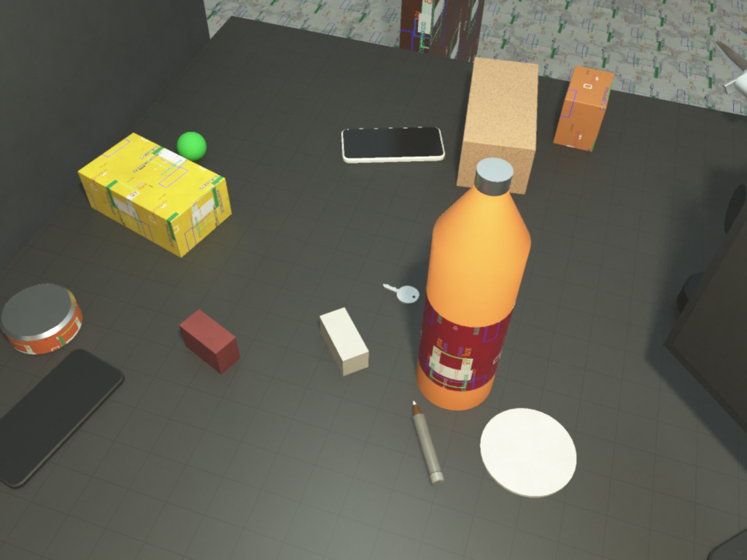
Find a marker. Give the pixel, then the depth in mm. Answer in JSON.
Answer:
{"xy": [427, 446], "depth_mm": 736}

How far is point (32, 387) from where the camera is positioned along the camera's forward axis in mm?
789

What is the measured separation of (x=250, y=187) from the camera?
3.319 ft

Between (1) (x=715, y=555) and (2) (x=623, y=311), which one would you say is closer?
(1) (x=715, y=555)

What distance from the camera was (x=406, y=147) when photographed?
1063 millimetres

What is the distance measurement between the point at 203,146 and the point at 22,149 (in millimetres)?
242

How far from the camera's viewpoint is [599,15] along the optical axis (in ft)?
9.264

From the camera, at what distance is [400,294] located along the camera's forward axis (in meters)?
0.883

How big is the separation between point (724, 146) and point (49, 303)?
3.262ft

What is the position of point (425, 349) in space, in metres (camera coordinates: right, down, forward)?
(0.055, 0.073, 0.735)

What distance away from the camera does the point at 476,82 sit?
1050mm

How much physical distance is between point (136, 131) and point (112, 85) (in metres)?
0.103

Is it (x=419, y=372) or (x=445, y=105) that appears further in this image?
(x=445, y=105)

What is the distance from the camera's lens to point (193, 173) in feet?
3.046

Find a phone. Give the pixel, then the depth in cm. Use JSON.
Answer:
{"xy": [53, 414], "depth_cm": 75.8}

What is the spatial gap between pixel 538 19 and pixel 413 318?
2299 millimetres

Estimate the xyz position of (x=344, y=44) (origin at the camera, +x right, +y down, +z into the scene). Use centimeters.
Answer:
(-5.2, -42.3, 126.1)

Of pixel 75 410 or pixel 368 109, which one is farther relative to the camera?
pixel 368 109

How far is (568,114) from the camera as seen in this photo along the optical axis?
3.425ft
